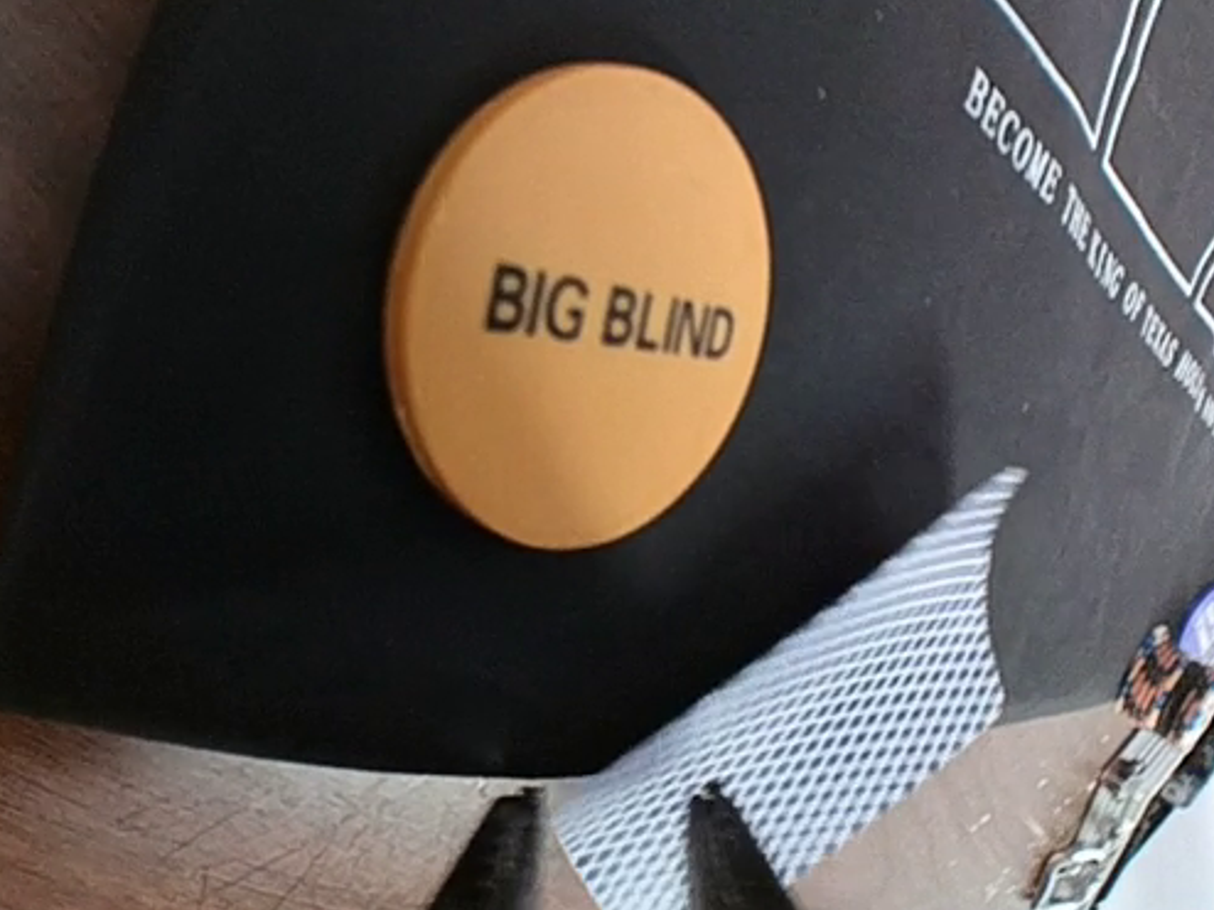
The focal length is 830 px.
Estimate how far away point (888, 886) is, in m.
0.247
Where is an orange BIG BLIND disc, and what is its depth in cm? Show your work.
Location: (578, 269)
Edges: (577, 65), (577, 547)
Apparent size = 547 - 65 = 482 px
True size: about 4.8 cm
Depth = focal length * true size / apparent size = 830 * 4.8 / 482 = 8.3 cm
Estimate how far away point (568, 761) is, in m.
0.113
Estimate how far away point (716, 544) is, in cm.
11.4
